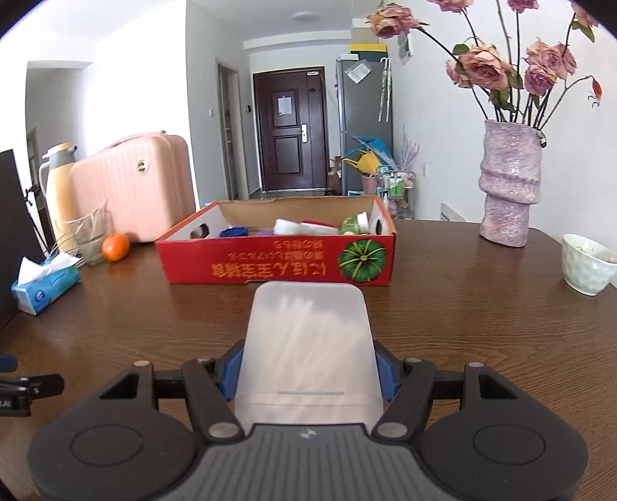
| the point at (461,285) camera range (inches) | 13.9 |
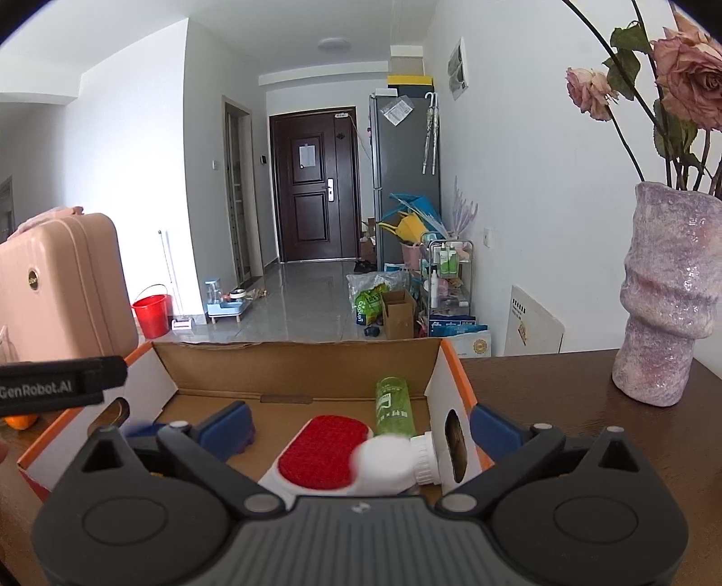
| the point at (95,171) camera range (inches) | 80.4 |
